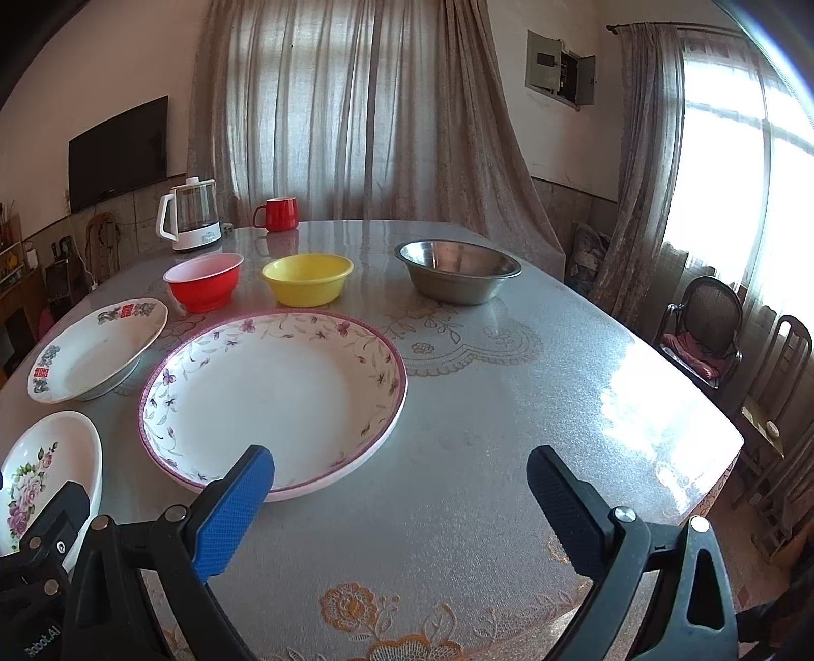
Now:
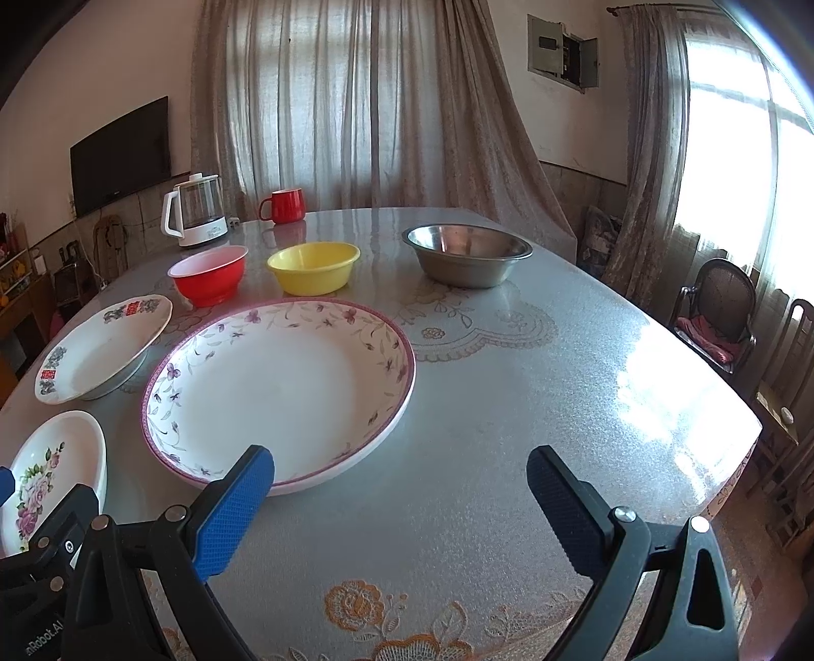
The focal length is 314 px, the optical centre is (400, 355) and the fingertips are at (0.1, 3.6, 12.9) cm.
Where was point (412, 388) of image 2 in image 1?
[404, 401]
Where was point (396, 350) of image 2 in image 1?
[387, 364]
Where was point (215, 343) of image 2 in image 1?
[210, 351]
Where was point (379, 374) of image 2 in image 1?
[371, 387]
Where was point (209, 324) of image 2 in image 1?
[205, 331]
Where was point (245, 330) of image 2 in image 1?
[240, 338]
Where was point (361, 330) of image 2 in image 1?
[354, 343]
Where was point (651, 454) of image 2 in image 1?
[632, 467]
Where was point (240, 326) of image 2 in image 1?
[235, 335]
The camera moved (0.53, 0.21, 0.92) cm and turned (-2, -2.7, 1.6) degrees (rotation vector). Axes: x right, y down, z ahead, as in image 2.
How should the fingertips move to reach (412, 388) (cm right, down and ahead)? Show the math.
Same point in image 1: (404, 401)
Lens distortion: small
Without the rotation = (404, 401) rotated by (2, 2.7, -1.6) degrees = (420, 390)
Parallax in x = 420 − 412 = 8 px, too small to triangulate
Depth by eye ≈ 19.0 cm
Right of the camera = (x − centre x) × depth ÷ focal length = (412 − 400) × 19.0 ÷ 314 = 0.7 cm
Down from the camera = (y − centre y) × depth ÷ focal length = (388 − 355) × 19.0 ÷ 314 = 2.0 cm
From the fingertips = (right, down, depth) − fingertips = (0.7, 2.0, 19.0) − (0.1, 3.6, 12.9) = (0.6, -1.6, 6.1) cm
Between the fingers? no
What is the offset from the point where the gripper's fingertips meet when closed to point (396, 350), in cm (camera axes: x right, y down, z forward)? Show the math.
Same point in image 1: (387, 364)
Lens distortion: small
Without the rotation = (387, 364) rotated by (2, 2.7, -1.6) degrees = (402, 353)
Parallax in x = 402 − 396 = 6 px, too small to triangulate
Depth by eye ≈ 23.7 cm
Right of the camera = (x − centre x) × depth ÷ focal length = (396 − 400) × 23.7 ÷ 314 = -0.3 cm
Down from the camera = (y − centre y) × depth ÷ focal length = (350 − 355) × 23.7 ÷ 314 = -0.4 cm
From the fingertips = (right, down, depth) − fingertips = (-0.3, -0.4, 23.7) − (0.1, 3.6, 12.9) = (-0.4, -4.0, 10.8) cm
Between the fingers? no
